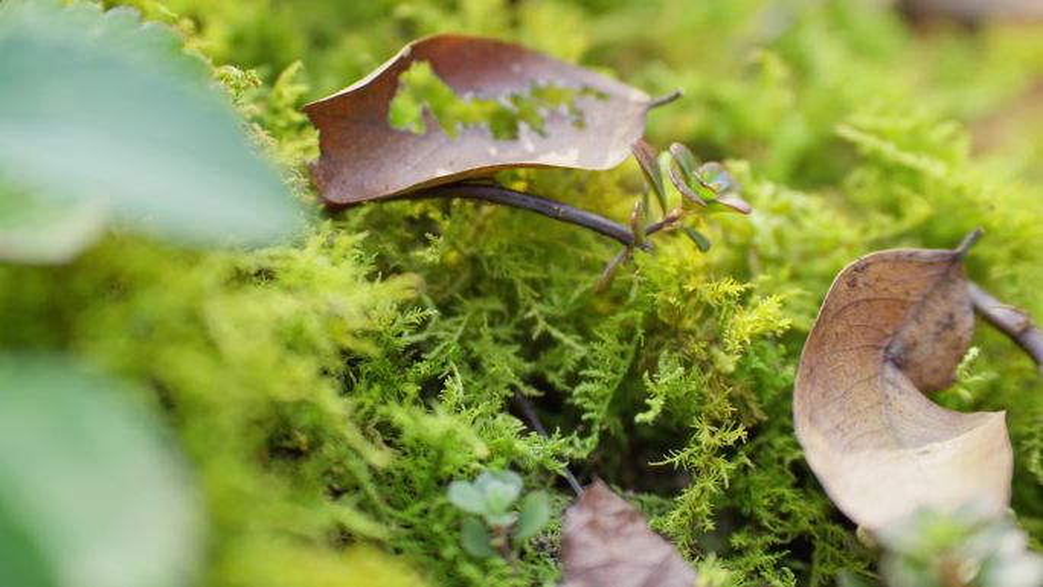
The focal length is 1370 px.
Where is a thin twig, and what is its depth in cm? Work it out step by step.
Position in the image: (529, 206)
Edge pixels: (404, 194), (648, 246)
Apparent span = √((648 − 404)² + (246 − 194)²) = 249 px
True span ≈ 3.7 cm
Distance from the camera = focal length × true span / apparent span = 1370 × 3.7 / 249 = 20.4 cm
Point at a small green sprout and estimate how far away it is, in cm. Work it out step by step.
Position in the image: (497, 514)
Edge pixels: (449, 499), (543, 525)
Apparent span = √((543 − 449)² + (525 − 499)²) = 98 px
True span ≈ 1.2 cm
Distance from the camera = focal length × true span / apparent span = 1370 × 1.2 / 98 = 16.8 cm
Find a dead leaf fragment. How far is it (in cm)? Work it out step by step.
Position in the image: (470, 148)
Edge pixels: (320, 139), (647, 99)
Apparent span = √((647 − 320)² + (139 − 99)²) = 329 px
True span ≈ 5.0 cm
Distance from the camera = focal length × true span / apparent span = 1370 × 5.0 / 329 = 20.8 cm
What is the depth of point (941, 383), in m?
0.202
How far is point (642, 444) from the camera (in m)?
0.207
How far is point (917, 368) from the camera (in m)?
0.200
